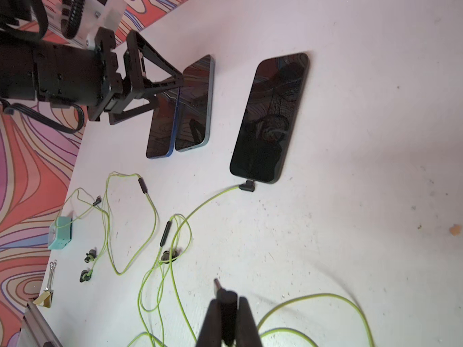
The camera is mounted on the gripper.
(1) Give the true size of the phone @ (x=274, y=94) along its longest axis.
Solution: 15.3 cm.
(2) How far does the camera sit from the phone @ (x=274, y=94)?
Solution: 28.3 cm.
